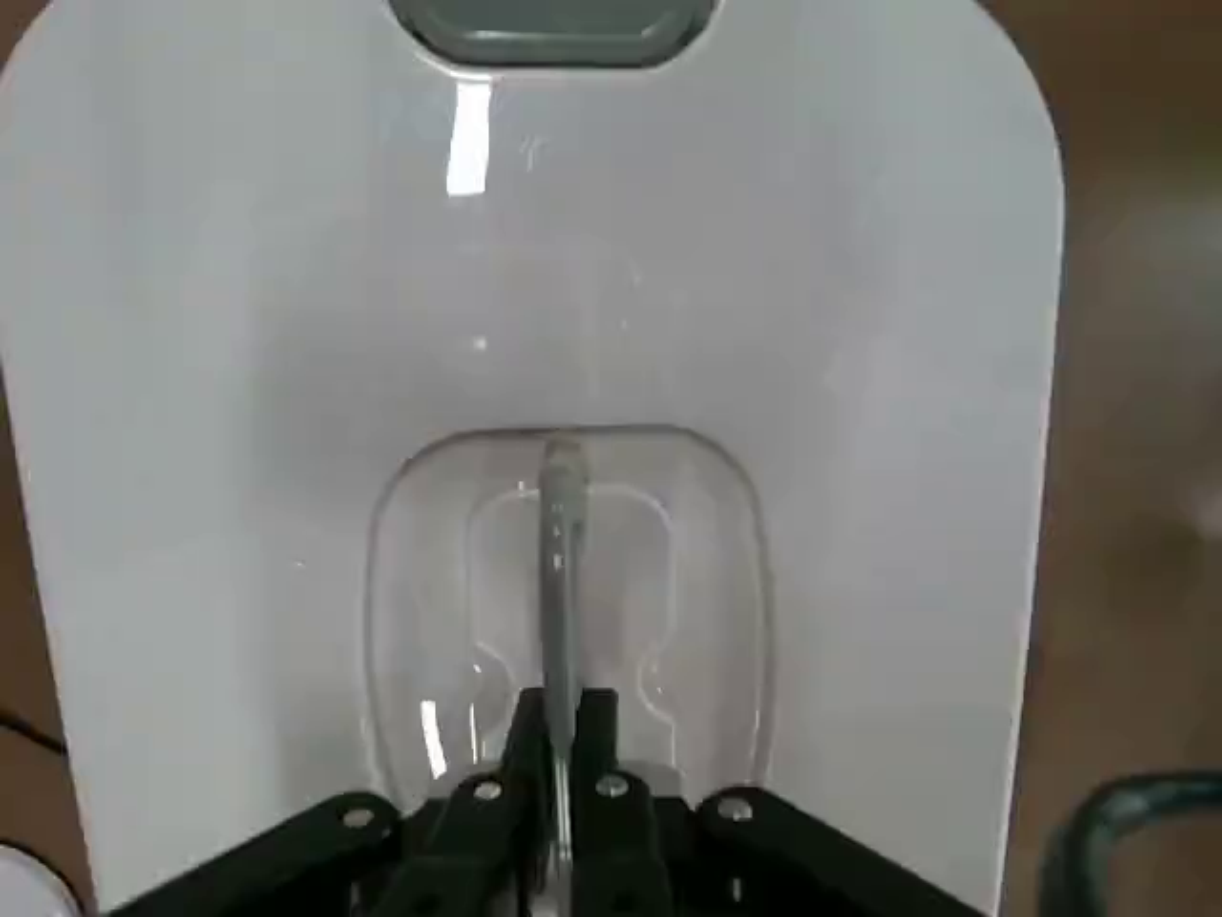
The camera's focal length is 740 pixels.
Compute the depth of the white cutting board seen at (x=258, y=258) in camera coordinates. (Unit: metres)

0.147

